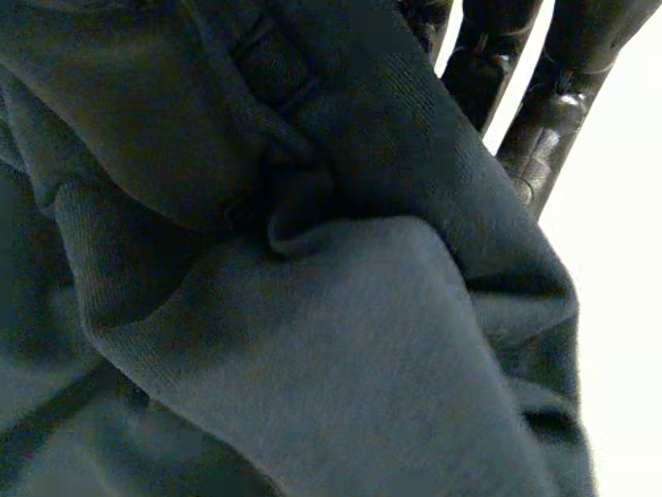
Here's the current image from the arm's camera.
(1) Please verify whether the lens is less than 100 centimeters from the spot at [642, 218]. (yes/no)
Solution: yes
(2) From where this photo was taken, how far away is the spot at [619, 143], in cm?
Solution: approximately 47.8 centimeters
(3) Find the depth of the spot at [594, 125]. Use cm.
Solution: approximately 48.3 centimeters
